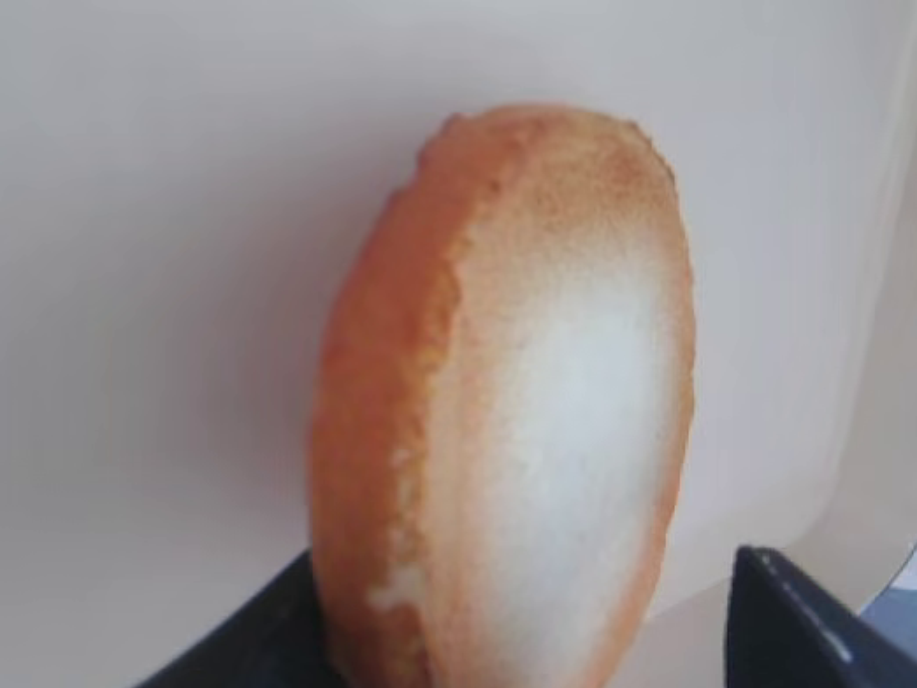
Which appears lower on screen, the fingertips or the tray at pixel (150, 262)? The fingertips.
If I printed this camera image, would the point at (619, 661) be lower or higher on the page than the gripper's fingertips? Lower.
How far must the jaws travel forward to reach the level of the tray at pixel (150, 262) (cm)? 1.2 centimetres.
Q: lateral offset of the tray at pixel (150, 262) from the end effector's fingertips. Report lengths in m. 0.053 metres to the left.
